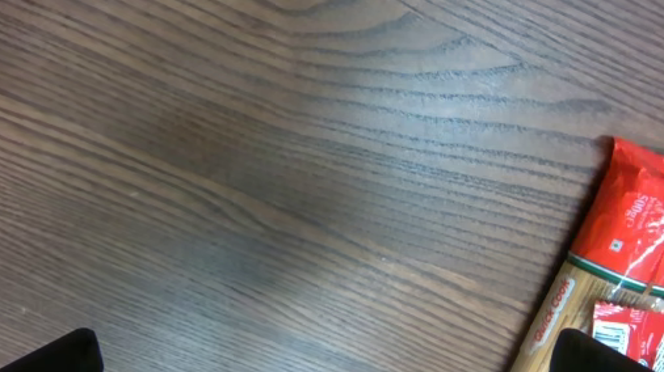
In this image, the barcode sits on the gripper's right.
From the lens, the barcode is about 214 mm away.
